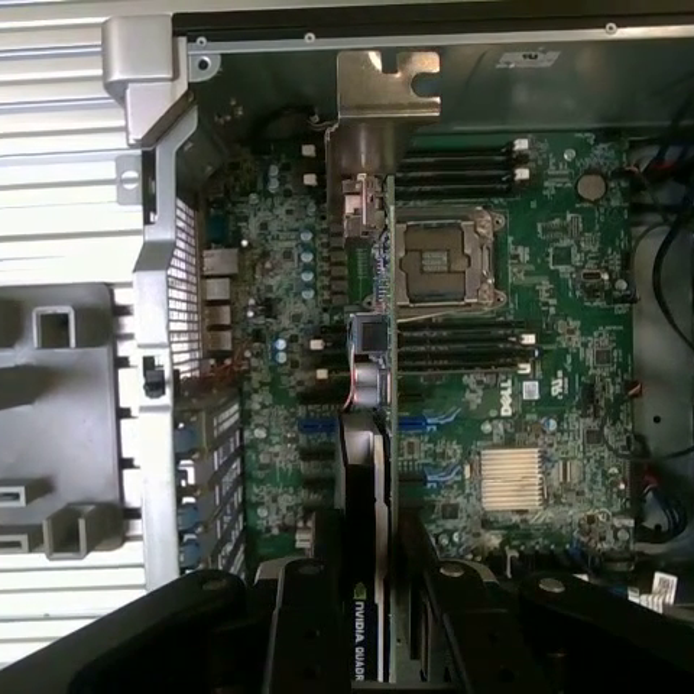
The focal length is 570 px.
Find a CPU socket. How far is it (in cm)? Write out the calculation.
Pixel: (444, 252)
Opposite edges: (450, 216), (450, 304)
Span in the image = 304 − 216 = 88 px
True span ≈ 6.2 cm
Distance from the camera = focal length × true span ÷ span in the image = 570 × 6.2 ÷ 88 = 40.2 cm
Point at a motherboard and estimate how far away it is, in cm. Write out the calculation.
Pixel: (495, 275)
Opposite edges: (225, 364), (633, 347)
Span in the image = √((633 − 225)² + (364 − 347)²) = 408 px
True span ≈ 29.3 cm
Distance from the camera = focal length × true span ÷ span in the image = 570 × 29.3 ÷ 408 = 40.9 cm
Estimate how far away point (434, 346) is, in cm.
41.0
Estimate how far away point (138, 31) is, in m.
0.262
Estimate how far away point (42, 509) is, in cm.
43.8
